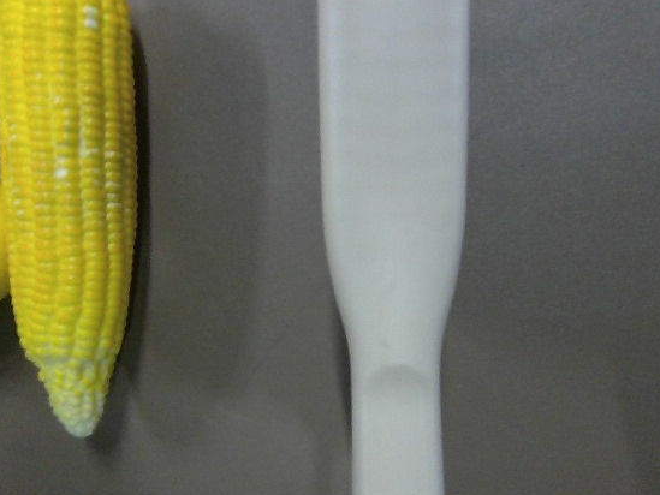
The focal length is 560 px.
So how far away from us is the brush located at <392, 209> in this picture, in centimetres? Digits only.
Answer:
12.1
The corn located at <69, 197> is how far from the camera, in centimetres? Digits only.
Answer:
21.2
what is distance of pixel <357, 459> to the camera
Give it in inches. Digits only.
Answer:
4.9
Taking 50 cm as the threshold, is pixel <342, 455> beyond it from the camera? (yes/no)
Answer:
No.
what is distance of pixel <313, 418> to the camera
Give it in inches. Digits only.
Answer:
9.0
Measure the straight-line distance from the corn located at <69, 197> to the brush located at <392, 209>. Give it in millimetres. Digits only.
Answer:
145
